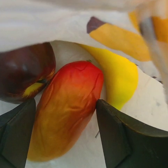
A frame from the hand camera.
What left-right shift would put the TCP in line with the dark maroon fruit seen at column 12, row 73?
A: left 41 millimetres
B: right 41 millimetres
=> A
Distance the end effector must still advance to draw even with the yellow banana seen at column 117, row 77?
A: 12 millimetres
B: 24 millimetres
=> B
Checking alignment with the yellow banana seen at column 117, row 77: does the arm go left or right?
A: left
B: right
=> B
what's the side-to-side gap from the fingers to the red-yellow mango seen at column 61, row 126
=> left 3 millimetres
